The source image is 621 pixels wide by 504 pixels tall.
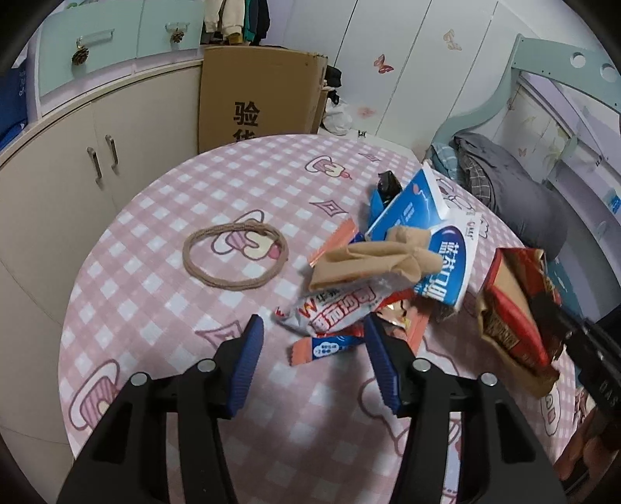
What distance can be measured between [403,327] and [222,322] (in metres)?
0.10

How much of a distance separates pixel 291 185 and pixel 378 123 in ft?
4.79

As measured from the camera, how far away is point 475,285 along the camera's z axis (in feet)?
0.63

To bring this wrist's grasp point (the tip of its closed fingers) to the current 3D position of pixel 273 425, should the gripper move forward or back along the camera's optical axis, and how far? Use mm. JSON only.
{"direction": "back", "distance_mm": 37}

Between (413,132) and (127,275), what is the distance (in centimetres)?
169.2

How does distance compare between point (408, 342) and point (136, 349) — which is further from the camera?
point (408, 342)

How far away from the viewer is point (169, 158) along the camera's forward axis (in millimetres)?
725

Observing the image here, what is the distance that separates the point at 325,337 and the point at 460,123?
1.72 meters

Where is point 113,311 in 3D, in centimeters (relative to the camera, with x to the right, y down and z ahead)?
(-12.1, 3.2, 10.5)

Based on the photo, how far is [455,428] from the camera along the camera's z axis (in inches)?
4.04

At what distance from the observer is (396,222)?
15.4 centimetres

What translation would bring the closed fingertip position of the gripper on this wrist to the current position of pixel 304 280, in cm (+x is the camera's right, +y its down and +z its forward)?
(-0.4, -2.1, 2.4)

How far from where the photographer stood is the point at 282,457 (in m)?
0.08

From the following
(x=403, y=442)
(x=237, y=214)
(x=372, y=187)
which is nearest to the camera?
(x=403, y=442)

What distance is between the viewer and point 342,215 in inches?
8.21

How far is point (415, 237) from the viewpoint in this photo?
5.46 inches

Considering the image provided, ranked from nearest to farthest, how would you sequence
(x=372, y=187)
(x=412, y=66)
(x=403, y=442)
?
(x=403, y=442) < (x=372, y=187) < (x=412, y=66)

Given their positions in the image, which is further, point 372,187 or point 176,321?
point 372,187

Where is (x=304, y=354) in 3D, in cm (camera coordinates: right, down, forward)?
(-0.4, 5.0, 11.9)

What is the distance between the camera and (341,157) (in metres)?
0.29

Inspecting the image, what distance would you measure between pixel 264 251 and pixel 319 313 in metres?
0.07

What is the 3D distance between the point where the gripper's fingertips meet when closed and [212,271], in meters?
0.07

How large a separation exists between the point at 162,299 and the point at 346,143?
320mm

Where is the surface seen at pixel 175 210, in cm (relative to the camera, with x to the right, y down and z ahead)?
(-11.1, -3.9, 16.9)

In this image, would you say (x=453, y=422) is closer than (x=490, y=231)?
Yes

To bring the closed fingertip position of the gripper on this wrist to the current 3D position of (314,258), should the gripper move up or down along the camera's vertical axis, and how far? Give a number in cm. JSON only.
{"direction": "up", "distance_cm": 3.6}

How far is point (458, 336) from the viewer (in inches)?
5.91
